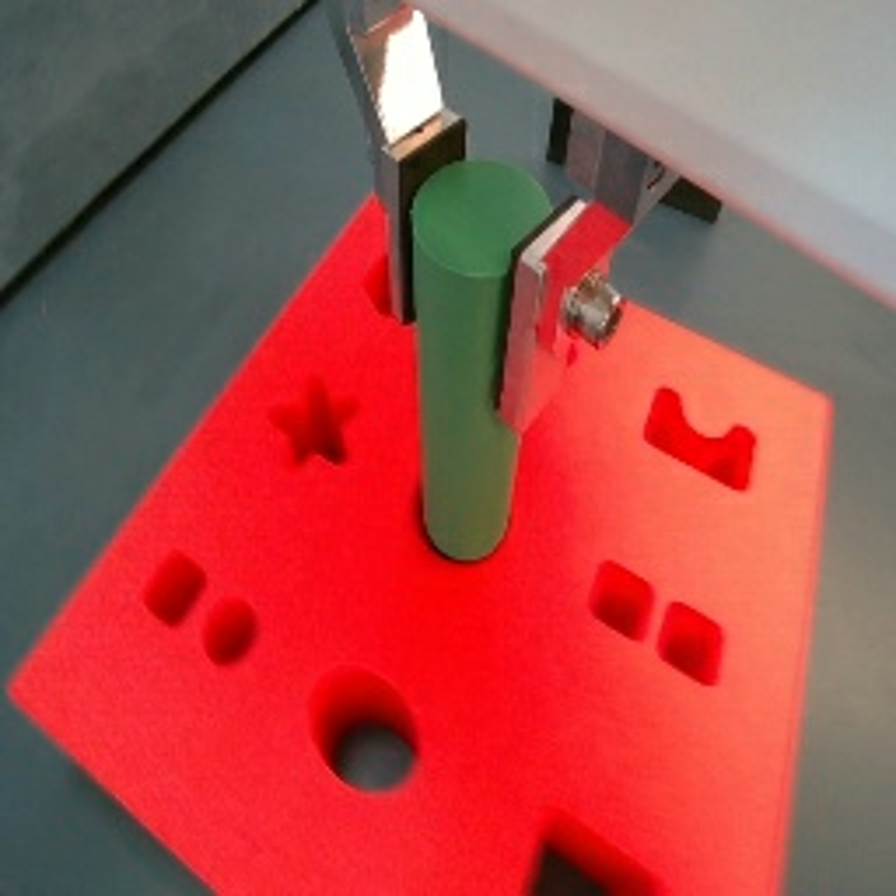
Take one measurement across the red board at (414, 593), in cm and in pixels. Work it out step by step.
True span ≈ 23.2 cm
Opposite edges: (150, 492), (797, 741)
Apparent span = √((797 − 150)² + (741 − 492)²) = 693 px
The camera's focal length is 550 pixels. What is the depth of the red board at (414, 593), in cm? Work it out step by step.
Distance = focal length × true span ÷ apparent span = 550 × 23.2 ÷ 693 = 18.4 cm
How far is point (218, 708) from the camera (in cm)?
17.3
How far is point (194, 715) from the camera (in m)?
0.172
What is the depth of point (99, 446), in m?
0.277
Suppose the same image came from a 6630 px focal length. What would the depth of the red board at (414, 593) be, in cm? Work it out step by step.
Distance = focal length × true span ÷ apparent span = 6630 × 23.2 ÷ 693 = 222.0 cm
